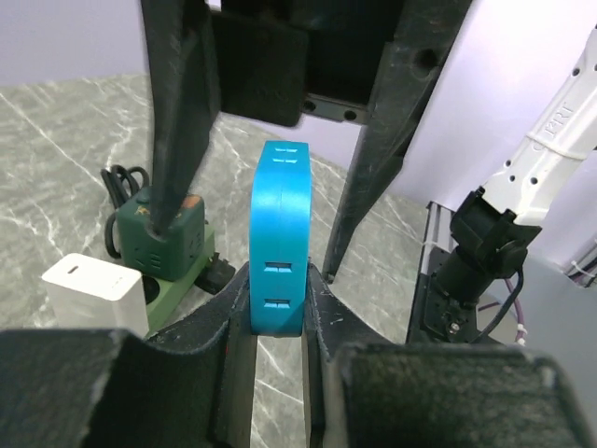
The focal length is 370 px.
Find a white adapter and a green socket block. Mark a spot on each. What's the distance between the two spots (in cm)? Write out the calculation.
White adapter: pixel (94, 293), depth ~ 22.0 cm
Green socket block: pixel (166, 257), depth ~ 29.7 cm
Difference across the image ~ 2.2 cm
Depth difference = 29.7 - 22.0 = 7.7 cm
Distance = sqrt(difference across the image**2 + depth difference**2) = sqrt(2.2**2 + 7.7**2) = 8.0 cm
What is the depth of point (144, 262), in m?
0.306
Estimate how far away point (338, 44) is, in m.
0.145
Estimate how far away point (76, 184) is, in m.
0.443
